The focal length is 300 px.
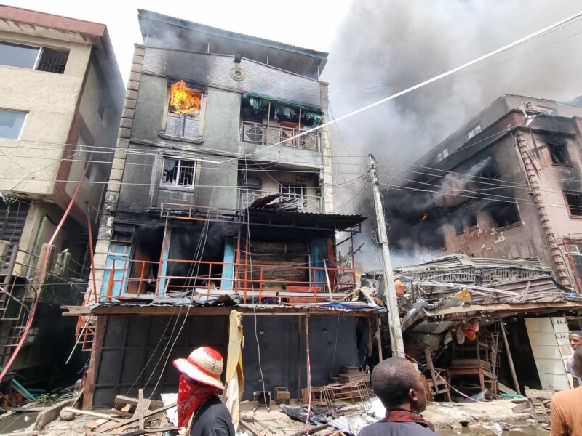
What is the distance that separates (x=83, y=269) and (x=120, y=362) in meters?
8.39

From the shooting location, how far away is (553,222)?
63.3 ft

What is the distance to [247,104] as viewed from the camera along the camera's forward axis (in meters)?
17.4

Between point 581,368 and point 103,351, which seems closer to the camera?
point 581,368

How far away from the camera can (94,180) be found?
1715 centimetres

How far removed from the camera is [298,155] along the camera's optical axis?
1690 cm

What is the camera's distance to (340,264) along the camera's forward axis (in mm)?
15941

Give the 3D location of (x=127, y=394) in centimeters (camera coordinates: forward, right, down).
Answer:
(999, -537, 581)

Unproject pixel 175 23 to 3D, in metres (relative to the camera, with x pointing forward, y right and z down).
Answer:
(17.52, -6.66, -11.24)

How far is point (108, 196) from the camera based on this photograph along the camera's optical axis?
13.5m

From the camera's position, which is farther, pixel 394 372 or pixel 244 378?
pixel 244 378

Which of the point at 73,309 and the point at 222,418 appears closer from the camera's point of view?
the point at 222,418

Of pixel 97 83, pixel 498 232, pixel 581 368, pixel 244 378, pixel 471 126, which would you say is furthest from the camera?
pixel 471 126

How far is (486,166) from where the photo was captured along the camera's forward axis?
24.5 m

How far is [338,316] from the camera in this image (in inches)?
473

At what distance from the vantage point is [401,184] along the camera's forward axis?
3603cm

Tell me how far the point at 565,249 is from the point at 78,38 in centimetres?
3036

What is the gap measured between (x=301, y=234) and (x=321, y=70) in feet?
40.4

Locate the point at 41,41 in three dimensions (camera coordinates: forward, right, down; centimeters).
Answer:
(1560, -1279, -905)

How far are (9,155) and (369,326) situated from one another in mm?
16838

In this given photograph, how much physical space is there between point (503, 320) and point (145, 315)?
1451cm

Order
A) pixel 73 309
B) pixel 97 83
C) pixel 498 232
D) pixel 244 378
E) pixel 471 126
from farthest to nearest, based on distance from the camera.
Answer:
pixel 471 126 > pixel 498 232 > pixel 97 83 > pixel 244 378 > pixel 73 309

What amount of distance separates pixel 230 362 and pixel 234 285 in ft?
17.1
